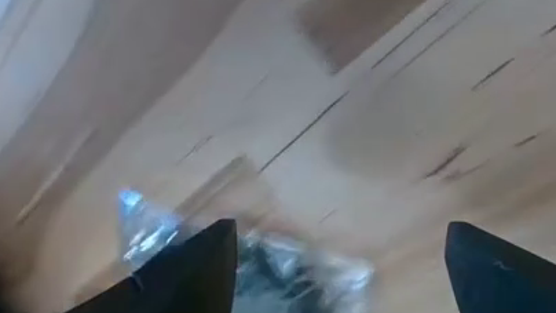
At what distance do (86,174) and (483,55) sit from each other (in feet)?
0.488

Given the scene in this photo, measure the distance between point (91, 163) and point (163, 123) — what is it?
0.133ft

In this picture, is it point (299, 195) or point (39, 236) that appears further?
point (39, 236)

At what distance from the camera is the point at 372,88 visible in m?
0.124

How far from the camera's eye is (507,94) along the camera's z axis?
110mm

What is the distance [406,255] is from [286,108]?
5.8 cm

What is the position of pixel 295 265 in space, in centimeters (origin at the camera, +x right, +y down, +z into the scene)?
(0.6, 3.7, 15.0)

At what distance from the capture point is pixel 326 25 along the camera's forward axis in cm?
12.4

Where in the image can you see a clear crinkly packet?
(288, 301)

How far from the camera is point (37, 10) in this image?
0.542 feet

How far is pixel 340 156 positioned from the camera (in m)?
0.133

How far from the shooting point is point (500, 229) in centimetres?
12.0

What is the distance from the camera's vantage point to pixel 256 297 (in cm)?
15.7

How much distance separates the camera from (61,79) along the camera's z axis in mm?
170

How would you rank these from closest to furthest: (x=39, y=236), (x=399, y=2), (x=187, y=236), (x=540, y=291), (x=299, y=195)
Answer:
(x=540, y=291) < (x=399, y=2) < (x=299, y=195) < (x=187, y=236) < (x=39, y=236)

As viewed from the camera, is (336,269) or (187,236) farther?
(187,236)

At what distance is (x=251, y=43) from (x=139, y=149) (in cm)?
6.0

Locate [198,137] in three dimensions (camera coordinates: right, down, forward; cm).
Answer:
(-2.7, -0.6, 15.2)
